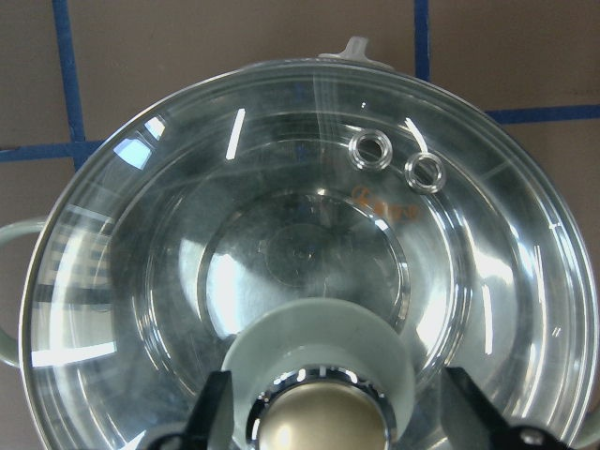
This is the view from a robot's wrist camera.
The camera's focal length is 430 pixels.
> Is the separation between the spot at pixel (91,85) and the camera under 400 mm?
Yes
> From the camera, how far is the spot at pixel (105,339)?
That's 204 mm.
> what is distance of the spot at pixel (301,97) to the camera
Maybe 183 mm.
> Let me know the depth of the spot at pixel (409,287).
About 271 mm.
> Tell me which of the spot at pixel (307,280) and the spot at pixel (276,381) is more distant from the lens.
The spot at pixel (307,280) is deeper.
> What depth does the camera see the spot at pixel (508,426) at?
Around 111 mm.
